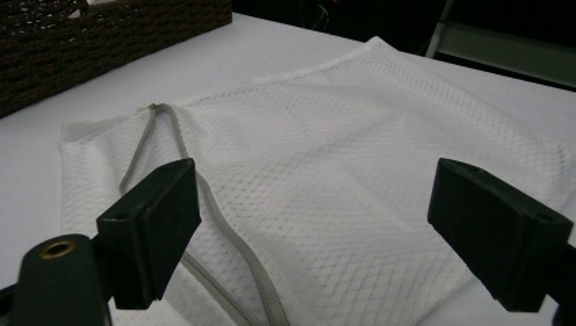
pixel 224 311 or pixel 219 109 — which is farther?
pixel 219 109

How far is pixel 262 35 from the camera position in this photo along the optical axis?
449 millimetres

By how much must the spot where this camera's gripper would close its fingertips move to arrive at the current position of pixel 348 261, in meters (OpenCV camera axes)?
(0.027, 0.051, 0.061)

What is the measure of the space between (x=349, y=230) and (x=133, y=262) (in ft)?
0.48

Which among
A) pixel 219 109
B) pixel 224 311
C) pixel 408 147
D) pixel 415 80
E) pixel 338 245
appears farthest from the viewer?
pixel 415 80

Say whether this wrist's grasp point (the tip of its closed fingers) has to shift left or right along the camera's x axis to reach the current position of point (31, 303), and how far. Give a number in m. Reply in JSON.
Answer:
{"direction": "left", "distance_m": 0.050}

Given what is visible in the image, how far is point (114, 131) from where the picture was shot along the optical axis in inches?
10.05

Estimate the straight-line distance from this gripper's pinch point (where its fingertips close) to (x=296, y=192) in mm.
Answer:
105

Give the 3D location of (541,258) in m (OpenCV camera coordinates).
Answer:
(0.056, 0.021, 0.065)

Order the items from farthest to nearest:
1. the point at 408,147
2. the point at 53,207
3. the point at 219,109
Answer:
the point at 219,109 > the point at 408,147 > the point at 53,207

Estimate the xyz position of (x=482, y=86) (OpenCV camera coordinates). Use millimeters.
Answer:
(230, -90, 345)

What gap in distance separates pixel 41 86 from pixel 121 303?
0.33m

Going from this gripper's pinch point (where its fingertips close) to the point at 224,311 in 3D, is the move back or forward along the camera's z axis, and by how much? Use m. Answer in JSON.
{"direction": "forward", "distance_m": 0.033}

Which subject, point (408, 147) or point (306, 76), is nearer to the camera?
point (408, 147)

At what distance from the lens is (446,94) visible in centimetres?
31.5

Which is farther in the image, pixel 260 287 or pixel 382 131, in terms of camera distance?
pixel 382 131

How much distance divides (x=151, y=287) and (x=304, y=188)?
0.16 m

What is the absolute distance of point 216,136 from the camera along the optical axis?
266 mm

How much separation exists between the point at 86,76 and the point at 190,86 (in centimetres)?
11.9

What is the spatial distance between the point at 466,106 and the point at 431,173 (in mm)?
114

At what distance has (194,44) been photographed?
1.388ft

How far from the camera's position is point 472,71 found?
1.226 ft

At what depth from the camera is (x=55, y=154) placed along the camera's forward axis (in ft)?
0.81

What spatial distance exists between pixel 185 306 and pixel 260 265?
0.04m

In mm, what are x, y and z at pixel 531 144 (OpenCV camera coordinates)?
(215, -16, 257)

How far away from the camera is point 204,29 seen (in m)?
0.45

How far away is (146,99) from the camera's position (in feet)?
1.02
